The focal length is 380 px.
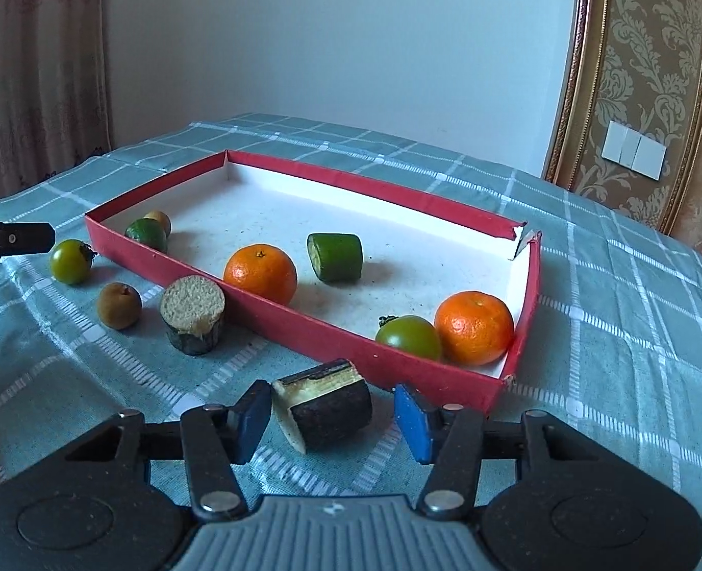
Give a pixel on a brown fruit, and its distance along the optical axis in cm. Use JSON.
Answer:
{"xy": [119, 306], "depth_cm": 19.2}

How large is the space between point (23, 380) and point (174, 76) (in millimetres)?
992

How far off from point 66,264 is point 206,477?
9.44 inches

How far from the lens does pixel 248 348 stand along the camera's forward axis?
20.5 centimetres

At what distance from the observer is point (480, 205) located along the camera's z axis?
422 millimetres

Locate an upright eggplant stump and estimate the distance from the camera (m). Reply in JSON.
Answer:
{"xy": [193, 313], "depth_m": 0.181}

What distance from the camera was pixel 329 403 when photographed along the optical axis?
14.6 centimetres

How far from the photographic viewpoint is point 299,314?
181 mm

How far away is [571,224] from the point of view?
420mm

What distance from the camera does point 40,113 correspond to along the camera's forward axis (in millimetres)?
701

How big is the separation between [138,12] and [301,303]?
109.2 centimetres

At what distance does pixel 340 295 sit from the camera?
25.0 centimetres

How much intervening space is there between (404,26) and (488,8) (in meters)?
0.198

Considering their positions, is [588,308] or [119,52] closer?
[588,308]

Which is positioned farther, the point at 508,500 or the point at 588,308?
the point at 588,308

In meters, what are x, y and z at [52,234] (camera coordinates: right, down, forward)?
(-0.183, -0.033, 0.181)

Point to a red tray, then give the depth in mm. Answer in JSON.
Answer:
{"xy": [317, 335], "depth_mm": 184}

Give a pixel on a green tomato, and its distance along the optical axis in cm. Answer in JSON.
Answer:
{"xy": [70, 261], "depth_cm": 21.7}

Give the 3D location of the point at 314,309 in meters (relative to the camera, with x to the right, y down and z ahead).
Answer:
(-0.023, 0.015, 0.237)

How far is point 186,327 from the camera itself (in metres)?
0.175

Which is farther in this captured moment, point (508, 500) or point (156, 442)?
point (156, 442)
